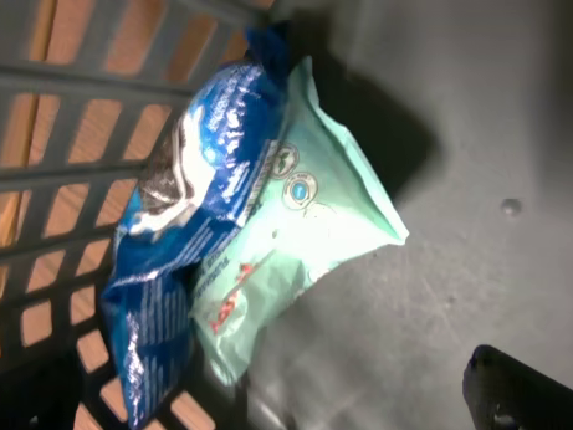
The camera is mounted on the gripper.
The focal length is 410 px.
how much do i slide the jaws over and up or down so they're lined up on the teal pack at (323, 219)
Report lengths in m. Use signs: + is right and down.

(+0.019, -0.012)

how much do i slide the jaws over and up or down so they're lined up on the blue pack at (194, 198)
Report lengths in m. Count right and down as positive.

(-0.027, -0.016)

Measured only along the gripper's pointing direction, how far away from the fingertips is the teal pack at (323, 219)? Report lengths in m.

0.056

Tell me the along-axis distance from the gripper's tips to the blue pack at (194, 198). Report lengths in m.

0.066

